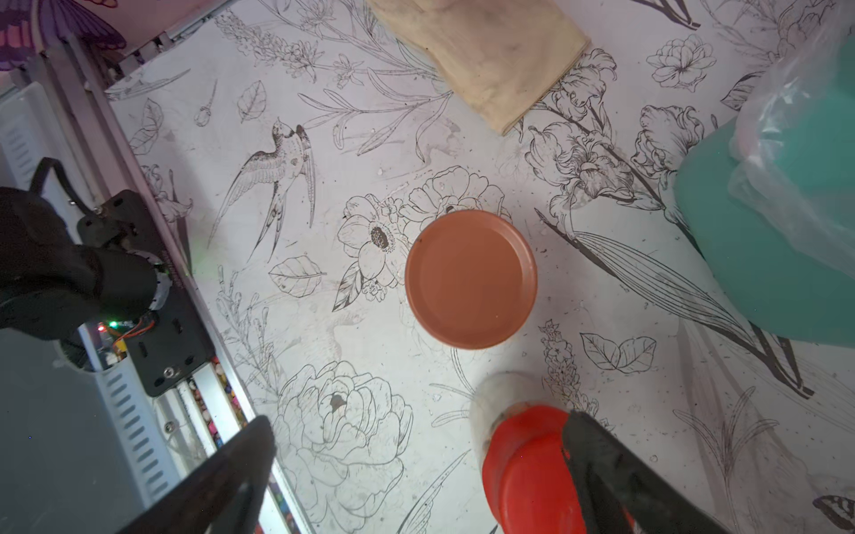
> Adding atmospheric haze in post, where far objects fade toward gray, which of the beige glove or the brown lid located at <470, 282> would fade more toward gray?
the beige glove
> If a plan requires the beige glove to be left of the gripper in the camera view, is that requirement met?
no
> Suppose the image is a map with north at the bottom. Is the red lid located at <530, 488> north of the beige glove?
yes
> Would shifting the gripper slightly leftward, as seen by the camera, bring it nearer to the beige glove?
no
